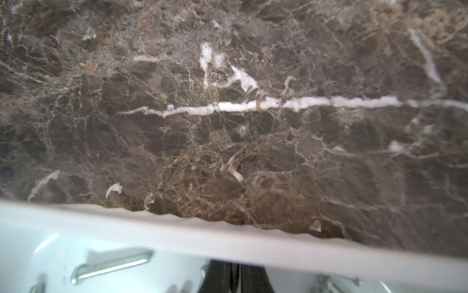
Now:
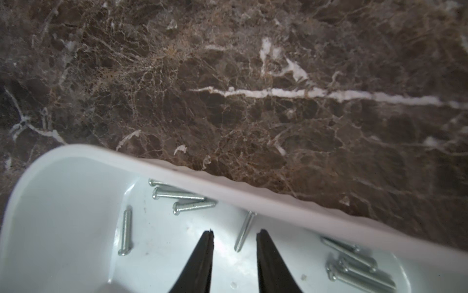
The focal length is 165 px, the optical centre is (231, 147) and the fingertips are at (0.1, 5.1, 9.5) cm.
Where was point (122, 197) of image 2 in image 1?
[28, 265]
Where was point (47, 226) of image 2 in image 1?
out of view
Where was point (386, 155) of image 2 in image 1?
[353, 167]
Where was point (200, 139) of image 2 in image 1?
[137, 173]
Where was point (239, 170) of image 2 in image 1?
[190, 206]
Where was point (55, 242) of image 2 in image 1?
out of view
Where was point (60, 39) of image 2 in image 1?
out of view
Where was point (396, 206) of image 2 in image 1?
[371, 224]
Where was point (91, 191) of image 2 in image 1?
out of view
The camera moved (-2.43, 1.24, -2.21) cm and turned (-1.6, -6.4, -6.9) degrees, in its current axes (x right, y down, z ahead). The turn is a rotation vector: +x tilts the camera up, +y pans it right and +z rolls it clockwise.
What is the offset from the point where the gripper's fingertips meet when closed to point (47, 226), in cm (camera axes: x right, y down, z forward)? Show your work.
In image 1: out of view, so can't triangulate
Estimated depth ≈ 9.7 cm
Right of the camera ≈ -10.9 cm
Down from the camera ≈ 4.4 cm
Offset = (right, down, depth) − fingertips = (-10.9, 4.4, 9.7) − (0.1, 5.1, 9.5) = (-11.0, -0.7, 0.2) cm
Between the fingers? no
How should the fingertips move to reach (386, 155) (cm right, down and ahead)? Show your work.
In image 1: (353, 167)
Lens distortion: small
Without the rotation = (353, 167) rotated by (1.6, 6.4, 6.9) degrees = (380, 181)
Disparity in y = 181 − 155 = 26 px
Pixels from centre = 181 − 147 = 34 px
Depth = (focal length × move down − pixels from centre × move ahead) / disparity = (165 × 1.24 − 34 × (-2.21)) / 26 = (204.6 − (-75.14)) / 26 = 279.74 / 26 = 10.8 cm
Right of the camera = (x − centre x) × depth / focal length = (386 − 231) × 10.8 / 165 = 10.1 cm
Down from the camera = (y − centre y) × depth / focal length = (155 − 147) × 10.8 / 165 = 0.5 cm
Offset = (right, down, depth) − fingertips = (10.1, 0.5, 10.8) − (0.1, 5.1, 9.5) = (10.0, -4.6, 1.3) cm
Between the fingers? no
